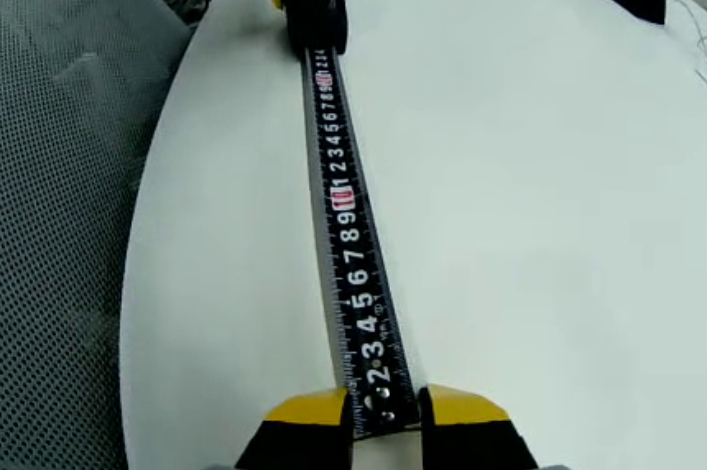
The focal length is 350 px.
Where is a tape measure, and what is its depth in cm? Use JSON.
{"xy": [357, 299], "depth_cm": 14.2}
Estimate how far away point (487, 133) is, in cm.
19.8
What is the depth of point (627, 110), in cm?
21.5
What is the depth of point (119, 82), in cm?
20.9
